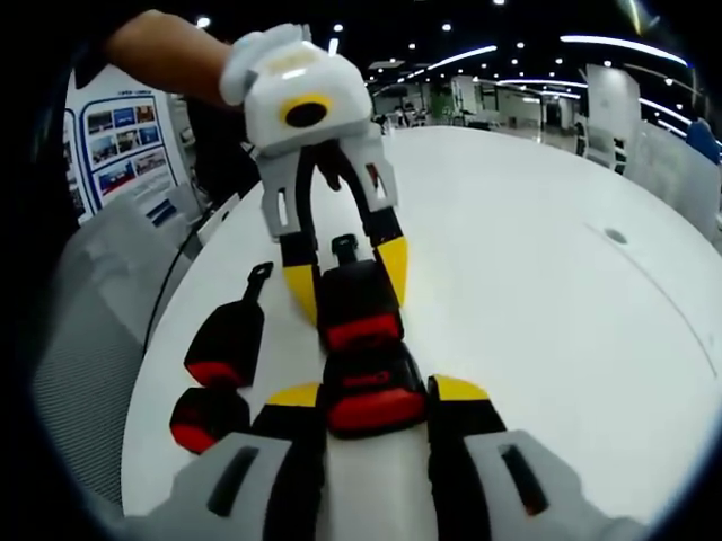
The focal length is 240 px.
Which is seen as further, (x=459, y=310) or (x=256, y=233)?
(x=256, y=233)

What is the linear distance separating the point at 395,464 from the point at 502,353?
0.300 feet

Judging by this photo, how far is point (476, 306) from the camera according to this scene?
162 millimetres

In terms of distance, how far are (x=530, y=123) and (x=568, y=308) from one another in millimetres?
6273

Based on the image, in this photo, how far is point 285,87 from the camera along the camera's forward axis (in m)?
0.081

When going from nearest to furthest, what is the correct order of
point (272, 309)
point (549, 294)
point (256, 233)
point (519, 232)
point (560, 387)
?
point (560, 387) → point (549, 294) → point (272, 309) → point (519, 232) → point (256, 233)

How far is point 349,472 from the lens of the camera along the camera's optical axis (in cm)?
9.0

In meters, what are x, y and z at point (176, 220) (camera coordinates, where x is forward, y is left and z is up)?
(1.217, 1.337, 0.389)

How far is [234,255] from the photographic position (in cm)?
30.1

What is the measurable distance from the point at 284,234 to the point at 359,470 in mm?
149

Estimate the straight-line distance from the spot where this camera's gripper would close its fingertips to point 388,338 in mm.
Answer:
28

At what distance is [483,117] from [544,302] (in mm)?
5757

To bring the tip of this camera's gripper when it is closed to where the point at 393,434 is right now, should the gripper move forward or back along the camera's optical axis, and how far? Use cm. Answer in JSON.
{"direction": "back", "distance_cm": 2.1}

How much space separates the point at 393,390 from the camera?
3.89 inches

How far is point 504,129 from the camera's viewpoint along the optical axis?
410.7 centimetres

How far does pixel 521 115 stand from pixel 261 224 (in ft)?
20.707

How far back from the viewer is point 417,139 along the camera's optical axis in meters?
0.884

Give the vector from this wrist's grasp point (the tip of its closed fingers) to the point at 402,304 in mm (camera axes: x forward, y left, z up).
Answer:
(45, -20, 41)

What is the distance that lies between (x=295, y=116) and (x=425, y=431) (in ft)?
0.564

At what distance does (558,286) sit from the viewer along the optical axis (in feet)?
0.509

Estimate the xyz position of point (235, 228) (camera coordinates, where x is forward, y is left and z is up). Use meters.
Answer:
(0.393, 0.253, 0.091)

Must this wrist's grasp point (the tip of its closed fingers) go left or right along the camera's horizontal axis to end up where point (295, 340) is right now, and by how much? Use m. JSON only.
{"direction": "left", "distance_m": 0.059}

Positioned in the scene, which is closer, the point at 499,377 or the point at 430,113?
the point at 499,377

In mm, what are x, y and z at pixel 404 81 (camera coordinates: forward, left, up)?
(4545, -898, 4996)

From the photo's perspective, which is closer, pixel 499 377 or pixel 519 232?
pixel 499 377

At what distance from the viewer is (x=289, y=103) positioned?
8.7 cm

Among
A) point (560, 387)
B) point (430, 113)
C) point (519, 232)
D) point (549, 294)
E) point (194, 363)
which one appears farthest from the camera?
point (430, 113)
